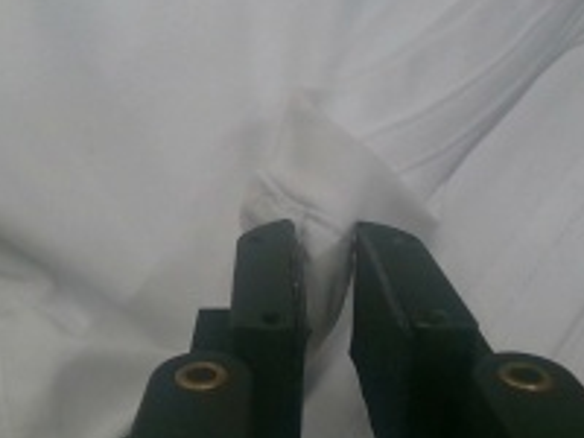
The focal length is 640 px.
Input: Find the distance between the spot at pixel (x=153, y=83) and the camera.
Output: around 14.6 centimetres
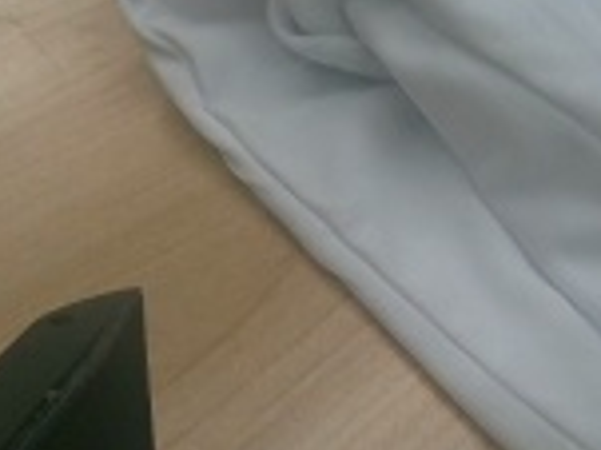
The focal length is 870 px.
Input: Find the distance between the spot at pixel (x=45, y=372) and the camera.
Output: around 7.8 centimetres
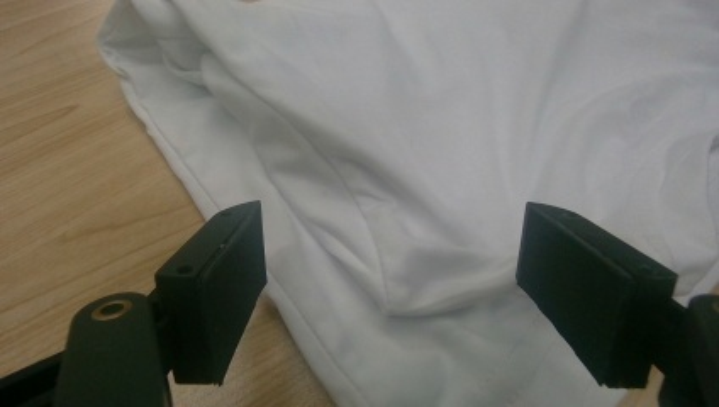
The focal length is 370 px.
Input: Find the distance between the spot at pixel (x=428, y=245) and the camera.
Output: around 12.7 centimetres
